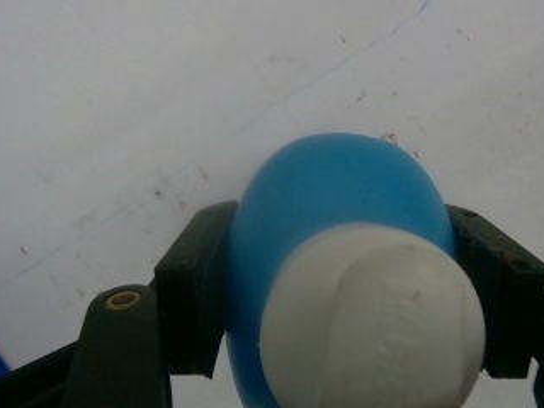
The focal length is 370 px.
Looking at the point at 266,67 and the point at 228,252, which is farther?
the point at 266,67

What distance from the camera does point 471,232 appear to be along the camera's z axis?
0.084 m

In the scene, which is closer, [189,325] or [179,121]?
[189,325]

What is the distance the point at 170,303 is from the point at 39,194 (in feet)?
0.714

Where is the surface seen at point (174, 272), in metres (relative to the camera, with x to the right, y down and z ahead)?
(-0.018, 0.013, 0.071)

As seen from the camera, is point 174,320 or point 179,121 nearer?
point 174,320

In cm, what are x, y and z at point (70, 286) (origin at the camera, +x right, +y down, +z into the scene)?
(-13.0, 5.3, 24.7)

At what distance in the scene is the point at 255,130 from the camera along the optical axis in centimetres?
24.0

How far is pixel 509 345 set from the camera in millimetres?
71

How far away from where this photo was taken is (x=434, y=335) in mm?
53

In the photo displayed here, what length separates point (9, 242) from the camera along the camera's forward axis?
24.8cm

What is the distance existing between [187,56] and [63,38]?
0.259 feet

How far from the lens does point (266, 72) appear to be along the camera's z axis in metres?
0.238

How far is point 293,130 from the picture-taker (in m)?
0.239

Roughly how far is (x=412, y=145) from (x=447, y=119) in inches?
1.16

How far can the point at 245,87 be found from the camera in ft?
0.784

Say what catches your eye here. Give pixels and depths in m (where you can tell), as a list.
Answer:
- bottle (337, 182)
- white sheet (107, 102): 0.242 m

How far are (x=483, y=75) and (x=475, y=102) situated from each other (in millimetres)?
19
